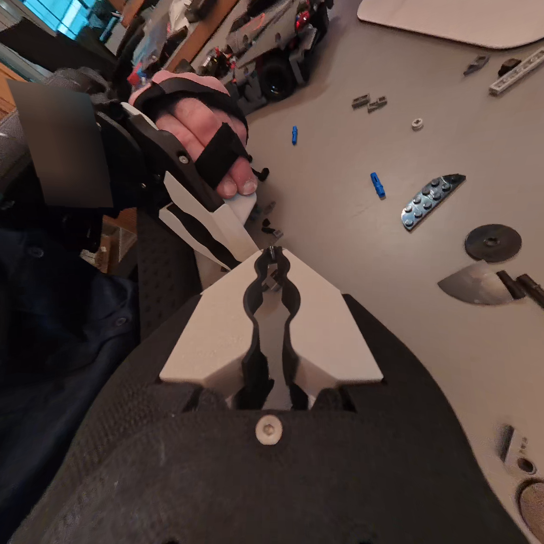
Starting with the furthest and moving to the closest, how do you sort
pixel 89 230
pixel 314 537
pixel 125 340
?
pixel 89 230
pixel 125 340
pixel 314 537

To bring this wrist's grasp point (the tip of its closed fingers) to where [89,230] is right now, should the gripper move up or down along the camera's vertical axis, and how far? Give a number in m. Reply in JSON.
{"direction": "up", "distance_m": 0.055}

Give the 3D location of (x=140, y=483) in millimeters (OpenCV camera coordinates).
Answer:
(-24, 39, 42)

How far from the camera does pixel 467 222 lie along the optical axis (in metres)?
0.15

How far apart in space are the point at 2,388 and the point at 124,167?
224 mm

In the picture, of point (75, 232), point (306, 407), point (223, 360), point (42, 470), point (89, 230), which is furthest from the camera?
point (89, 230)

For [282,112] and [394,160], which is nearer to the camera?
[394,160]

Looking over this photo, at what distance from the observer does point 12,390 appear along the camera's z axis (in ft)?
0.67

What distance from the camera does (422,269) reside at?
15.1 centimetres

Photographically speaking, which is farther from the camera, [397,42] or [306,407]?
[397,42]

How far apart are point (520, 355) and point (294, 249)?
157 millimetres

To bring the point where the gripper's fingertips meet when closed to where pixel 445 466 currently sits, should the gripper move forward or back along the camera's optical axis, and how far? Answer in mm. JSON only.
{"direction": "back", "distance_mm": 105}

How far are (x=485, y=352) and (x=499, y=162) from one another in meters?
0.12

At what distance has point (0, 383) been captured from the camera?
0.668 ft

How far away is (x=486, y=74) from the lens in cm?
16.9

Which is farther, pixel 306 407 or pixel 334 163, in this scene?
pixel 334 163

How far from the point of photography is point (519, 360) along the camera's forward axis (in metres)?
0.11

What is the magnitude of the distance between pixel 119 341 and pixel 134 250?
42.7cm

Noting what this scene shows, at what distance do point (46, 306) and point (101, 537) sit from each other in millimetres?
313

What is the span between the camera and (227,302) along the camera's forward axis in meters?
0.09

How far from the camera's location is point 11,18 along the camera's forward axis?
3.24m

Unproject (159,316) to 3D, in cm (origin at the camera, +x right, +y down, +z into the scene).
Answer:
(-12.9, 5.1, 26.4)

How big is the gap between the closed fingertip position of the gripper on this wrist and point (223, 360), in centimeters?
9.5

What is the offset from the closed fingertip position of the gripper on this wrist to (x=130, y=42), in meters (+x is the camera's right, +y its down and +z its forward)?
(-0.584, -0.928, 0.787)

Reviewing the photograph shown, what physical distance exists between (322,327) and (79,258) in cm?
37.9

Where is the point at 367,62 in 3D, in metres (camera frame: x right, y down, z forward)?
(0.102, -0.222, 0.242)

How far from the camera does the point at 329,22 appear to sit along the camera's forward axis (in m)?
0.31
